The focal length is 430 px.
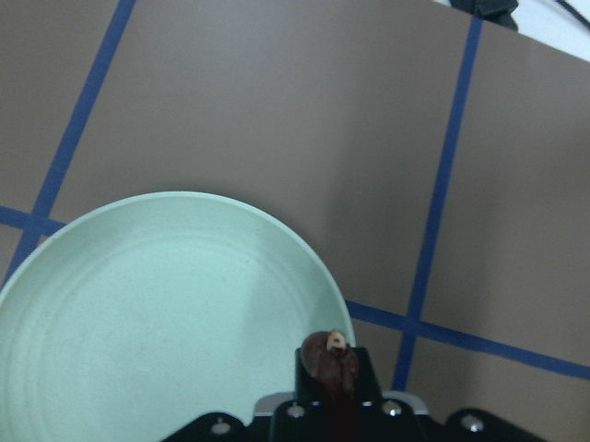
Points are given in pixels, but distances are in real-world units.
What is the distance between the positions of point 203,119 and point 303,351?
186mm

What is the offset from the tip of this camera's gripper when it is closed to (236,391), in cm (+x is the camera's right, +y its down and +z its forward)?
(-4.9, 4.4, 9.4)

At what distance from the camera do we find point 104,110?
27.0 cm

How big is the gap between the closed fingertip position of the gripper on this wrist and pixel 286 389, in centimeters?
11.1

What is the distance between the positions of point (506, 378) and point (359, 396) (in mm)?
216

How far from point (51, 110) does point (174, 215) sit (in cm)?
10.5

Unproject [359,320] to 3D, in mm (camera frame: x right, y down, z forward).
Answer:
(40, 66, 279)

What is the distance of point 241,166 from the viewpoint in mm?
281

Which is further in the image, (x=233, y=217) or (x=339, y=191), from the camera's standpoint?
(x=339, y=191)

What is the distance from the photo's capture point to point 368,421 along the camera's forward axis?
112 millimetres

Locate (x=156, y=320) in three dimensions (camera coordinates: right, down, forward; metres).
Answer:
(-0.084, 0.060, 0.252)

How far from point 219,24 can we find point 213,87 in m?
0.047

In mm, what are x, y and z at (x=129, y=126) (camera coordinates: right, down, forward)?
(-108, -60, 271)

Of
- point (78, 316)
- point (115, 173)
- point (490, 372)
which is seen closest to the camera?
point (78, 316)

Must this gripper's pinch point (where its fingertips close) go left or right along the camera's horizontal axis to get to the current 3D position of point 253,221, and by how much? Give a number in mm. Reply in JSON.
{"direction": "left", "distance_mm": 39}

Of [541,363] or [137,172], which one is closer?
[137,172]

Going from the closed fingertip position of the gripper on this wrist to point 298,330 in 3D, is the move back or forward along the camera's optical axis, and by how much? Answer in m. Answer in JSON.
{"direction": "forward", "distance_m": 0.105}

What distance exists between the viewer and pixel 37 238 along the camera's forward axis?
0.250 metres

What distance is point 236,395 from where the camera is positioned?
10.01 inches

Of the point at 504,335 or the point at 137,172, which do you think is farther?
the point at 504,335

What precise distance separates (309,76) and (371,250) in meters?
0.129

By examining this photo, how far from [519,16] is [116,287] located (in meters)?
0.374

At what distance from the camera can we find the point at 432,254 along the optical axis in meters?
0.295

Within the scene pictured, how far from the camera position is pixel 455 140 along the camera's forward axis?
12.30 inches

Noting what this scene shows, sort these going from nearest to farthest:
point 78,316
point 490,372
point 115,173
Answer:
point 78,316, point 115,173, point 490,372

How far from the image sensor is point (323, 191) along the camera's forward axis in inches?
11.34

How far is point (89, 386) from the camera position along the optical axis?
238 mm
